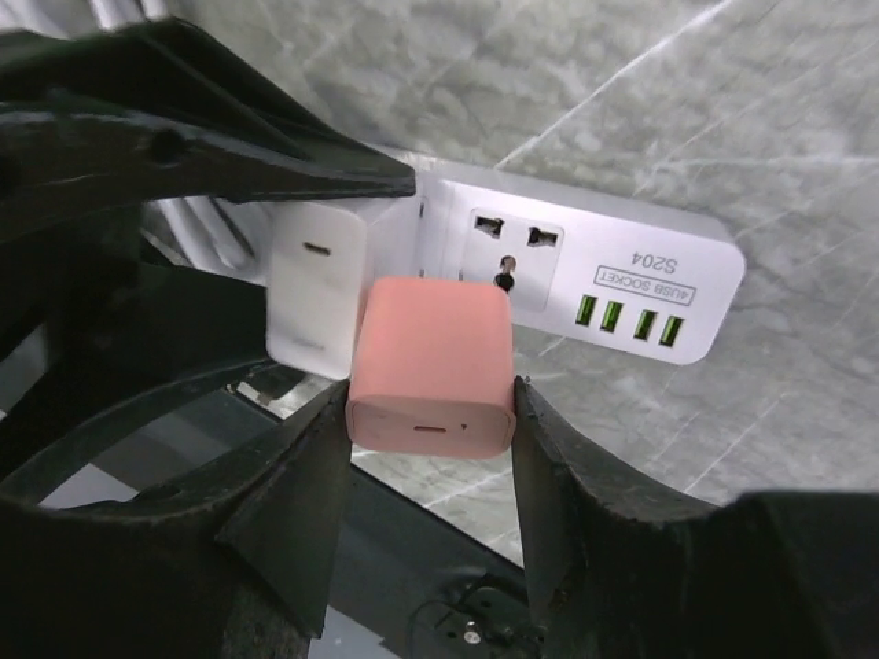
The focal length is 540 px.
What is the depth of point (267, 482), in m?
0.080
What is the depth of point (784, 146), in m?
0.188
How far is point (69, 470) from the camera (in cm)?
13.9
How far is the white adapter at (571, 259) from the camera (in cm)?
20.0
